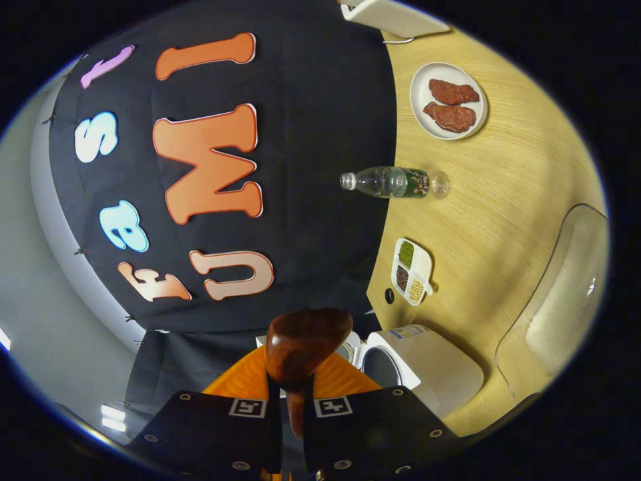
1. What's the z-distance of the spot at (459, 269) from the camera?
Approximately 36.6 centimetres.
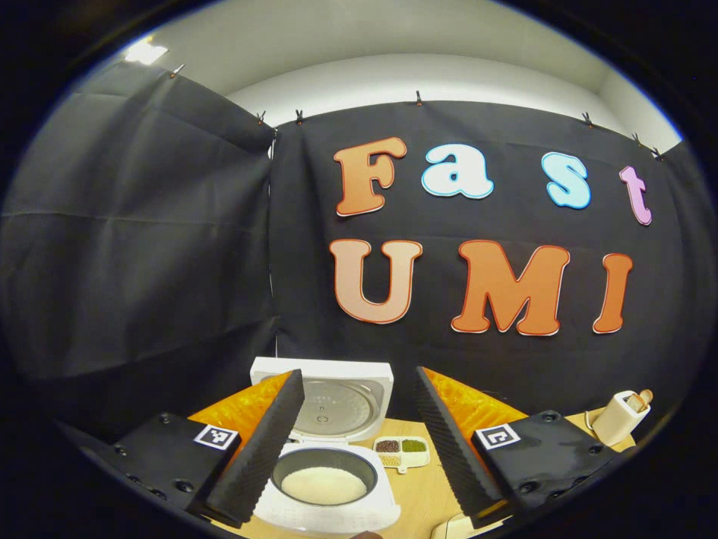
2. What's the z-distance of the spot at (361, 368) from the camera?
Approximately 36.5 centimetres.
